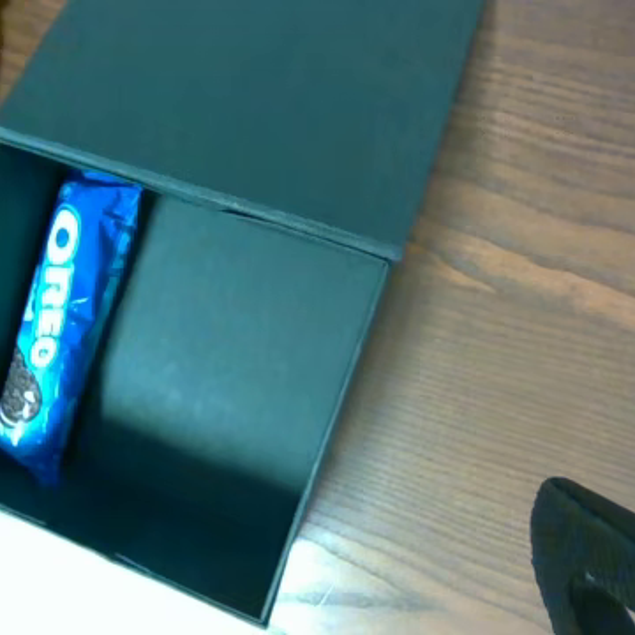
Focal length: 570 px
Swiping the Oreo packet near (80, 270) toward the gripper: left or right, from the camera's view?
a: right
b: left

a

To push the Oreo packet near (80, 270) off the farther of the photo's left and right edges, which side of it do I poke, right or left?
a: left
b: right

a

